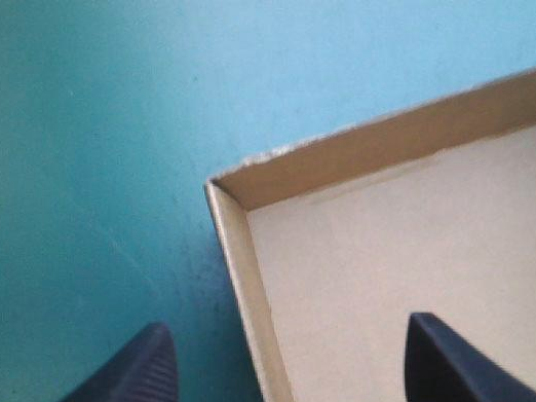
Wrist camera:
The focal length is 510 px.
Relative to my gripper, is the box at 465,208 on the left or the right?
right
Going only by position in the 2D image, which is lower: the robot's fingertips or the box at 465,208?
the robot's fingertips
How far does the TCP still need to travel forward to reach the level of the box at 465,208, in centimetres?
21.0
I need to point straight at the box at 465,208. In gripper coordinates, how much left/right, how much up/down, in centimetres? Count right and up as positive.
[11.8, -3.7]
